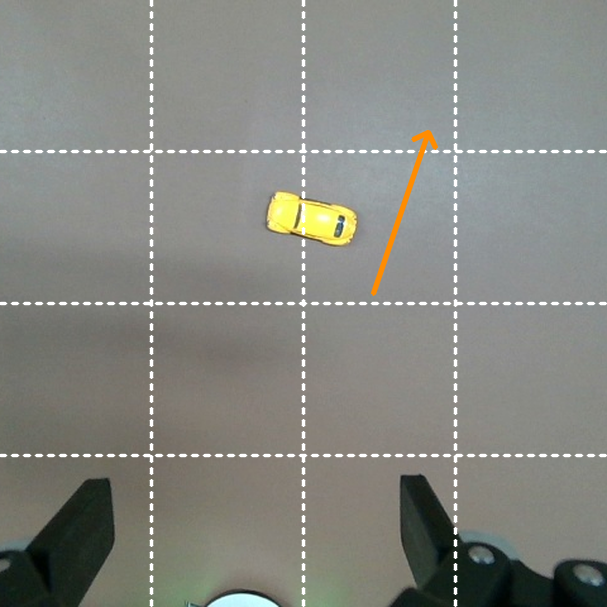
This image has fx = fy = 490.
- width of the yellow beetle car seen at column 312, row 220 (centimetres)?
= 4.3
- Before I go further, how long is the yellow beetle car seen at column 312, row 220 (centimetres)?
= 10.5
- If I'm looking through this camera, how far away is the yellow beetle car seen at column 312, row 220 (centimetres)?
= 55.1
